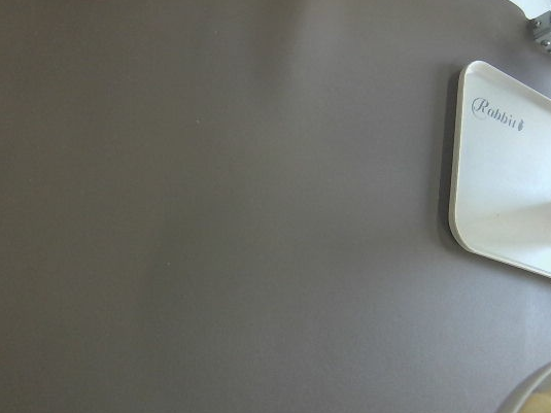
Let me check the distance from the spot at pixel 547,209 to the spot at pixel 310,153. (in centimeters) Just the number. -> 33.4
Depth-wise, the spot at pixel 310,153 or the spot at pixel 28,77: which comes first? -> spot at pixel 28,77
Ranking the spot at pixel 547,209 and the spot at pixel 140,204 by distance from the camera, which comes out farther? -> spot at pixel 547,209
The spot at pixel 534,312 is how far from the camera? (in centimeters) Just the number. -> 53.3
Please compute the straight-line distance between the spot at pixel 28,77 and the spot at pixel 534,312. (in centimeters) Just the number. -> 54.0
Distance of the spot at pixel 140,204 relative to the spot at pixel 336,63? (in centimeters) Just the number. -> 23.5
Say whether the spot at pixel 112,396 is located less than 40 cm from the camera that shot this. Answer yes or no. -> Yes
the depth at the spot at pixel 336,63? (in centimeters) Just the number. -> 45.9
